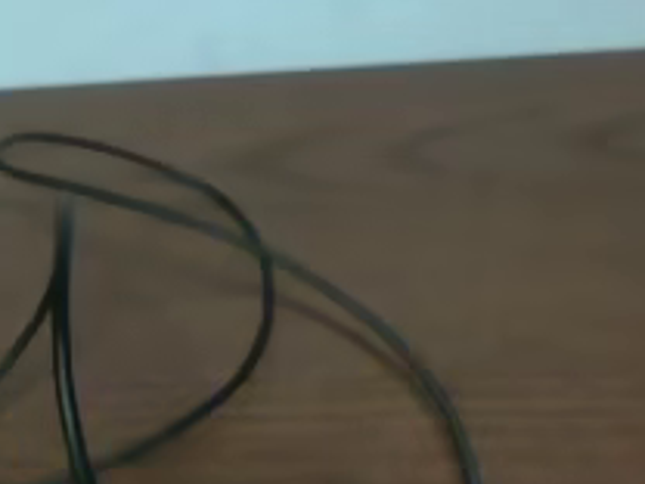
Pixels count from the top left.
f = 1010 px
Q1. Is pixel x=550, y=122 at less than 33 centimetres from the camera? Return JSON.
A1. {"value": false}

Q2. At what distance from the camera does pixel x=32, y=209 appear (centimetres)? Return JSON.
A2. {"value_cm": 55.6}

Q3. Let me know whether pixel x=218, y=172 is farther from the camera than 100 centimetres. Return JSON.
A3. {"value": false}

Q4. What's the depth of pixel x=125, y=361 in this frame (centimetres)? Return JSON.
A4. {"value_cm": 46.5}

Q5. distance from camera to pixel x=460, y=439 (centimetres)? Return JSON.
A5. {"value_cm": 41.7}

